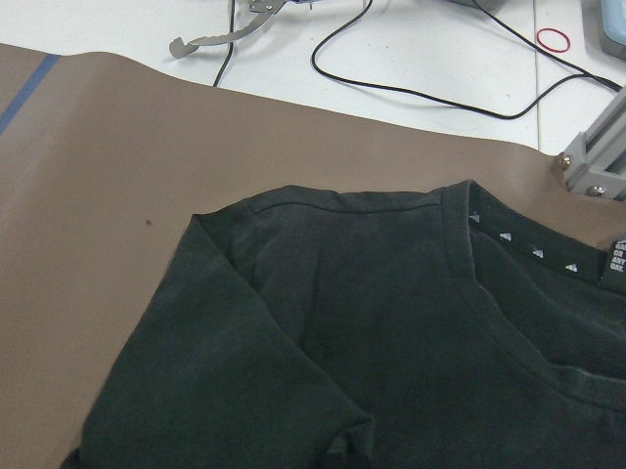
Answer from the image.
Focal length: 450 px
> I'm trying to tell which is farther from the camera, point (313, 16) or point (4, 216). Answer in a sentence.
Looking at point (313, 16) and point (4, 216), the one further back is point (313, 16).
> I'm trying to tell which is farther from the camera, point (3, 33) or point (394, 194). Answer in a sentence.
Looking at point (3, 33) and point (394, 194), the one further back is point (3, 33).
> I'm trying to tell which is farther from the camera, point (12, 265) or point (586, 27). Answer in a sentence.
Looking at point (12, 265) and point (586, 27), the one further back is point (586, 27).
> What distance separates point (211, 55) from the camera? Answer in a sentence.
Point (211, 55) lies at roughly 49 centimetres from the camera.
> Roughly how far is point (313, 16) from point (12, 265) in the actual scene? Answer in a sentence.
Measured in 3D, the distance from point (313, 16) to point (12, 265) is 43 centimetres.
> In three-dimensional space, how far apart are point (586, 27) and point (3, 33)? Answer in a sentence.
Between point (586, 27) and point (3, 33), the distance is 68 centimetres.
